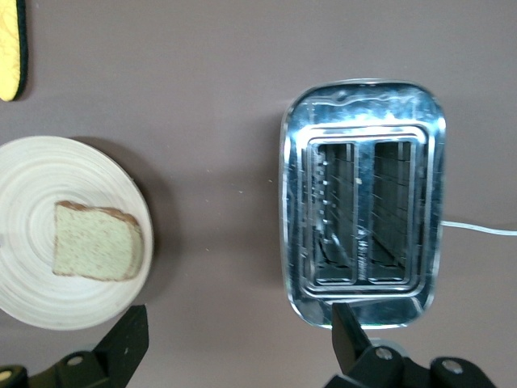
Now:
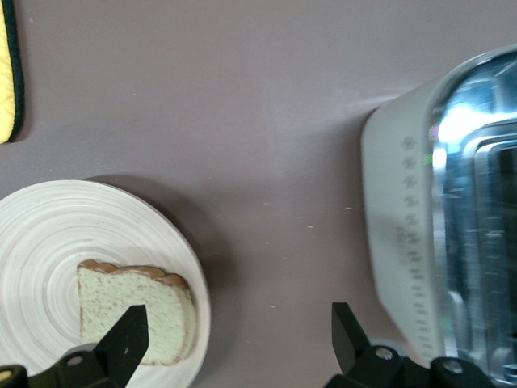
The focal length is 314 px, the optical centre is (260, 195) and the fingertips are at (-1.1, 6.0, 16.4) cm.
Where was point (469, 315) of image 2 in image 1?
[297, 245]
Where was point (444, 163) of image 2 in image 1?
[289, 148]
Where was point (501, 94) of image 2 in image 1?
[322, 110]
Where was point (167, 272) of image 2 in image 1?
[123, 212]
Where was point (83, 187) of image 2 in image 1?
[64, 143]
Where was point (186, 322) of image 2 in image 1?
[134, 249]
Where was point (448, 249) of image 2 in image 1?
[288, 201]
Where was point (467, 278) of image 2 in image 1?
[297, 221]
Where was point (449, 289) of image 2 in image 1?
[287, 228]
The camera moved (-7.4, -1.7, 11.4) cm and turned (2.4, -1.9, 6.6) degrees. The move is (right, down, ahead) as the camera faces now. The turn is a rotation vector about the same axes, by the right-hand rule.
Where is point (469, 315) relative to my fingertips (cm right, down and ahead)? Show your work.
Match in image 1: (297, 245)
Lens distortion: small
Corrected for the turn = (297, 245) rotated by (-2.4, 1.9, -6.6) degrees = (314, 254)
Shift in x = 314 − 469 = -155 px
Pixels from centre = 314 − 260 = 54 px
Depth = (focal length × move right − pixels from centre × move ahead) ÷ shift = (314 × (-7.4) − 54 × 11.4) ÷ (-155) = (-2323.6 − 615.6) ÷ (-155) = -2939.2 ÷ (-155) = 19.0 cm
Right of the camera ≈ 12.9 cm
Down from the camera ≈ 7.4 cm
From the fingertips = (right, down, depth) − fingertips = (12.9, 7.4, 19.0) − (-1.1, 6.0, 16.4) = (14.0, 1.4, 2.6) cm
Between the fingers? no
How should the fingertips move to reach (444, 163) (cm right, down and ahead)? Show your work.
Match in image 1: (289, 148)
Lens distortion: small
Corrected for the turn = (289, 148) rotated by (-2.4, 1.9, -6.6) degrees = (294, 158)
Shift in x = 294 − 444 = -150 px
Pixels from centre = 294 − 260 = 34 px
Depth = (focal length × move right − pixels from centre × move ahead) ÷ shift = (314 × (-7.4) − 34 × 11.4) ÷ (-150) = (-2323.6 − 387.6) ÷ (-150) = -2711.2 ÷ (-150) = 18.1 cm
Right of the camera = (x − centre x) × depth ÷ focal length = (444 − 260) × 18.1 ÷ 314 = 10.6 cm
Down from the camera = (y − centre y) × depth ÷ focal length = (163 − 195) × 18.1 ÷ 314 = -1.8 cm
From the fingertips = (right, down, depth) − fingertips = (10.6, -1.8, 18.1) − (-1.1, 6.0, 16.4) = (11.7, -7.8, 1.7) cm
Between the fingers? no
